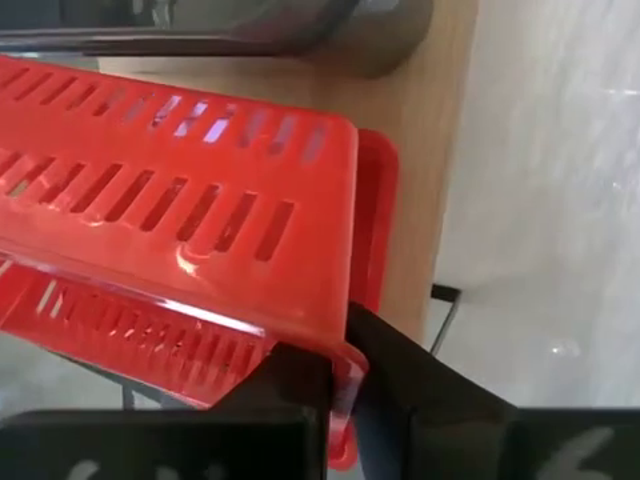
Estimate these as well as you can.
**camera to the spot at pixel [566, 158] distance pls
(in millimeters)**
277 mm.

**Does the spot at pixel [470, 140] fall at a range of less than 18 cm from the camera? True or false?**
false

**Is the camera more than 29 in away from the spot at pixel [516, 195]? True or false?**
false

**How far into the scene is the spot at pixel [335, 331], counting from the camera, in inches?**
3.2 in or so.

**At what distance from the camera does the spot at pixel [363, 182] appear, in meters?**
About 0.171 m from the camera.

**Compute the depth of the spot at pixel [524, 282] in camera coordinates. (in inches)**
Around 11.8 in.

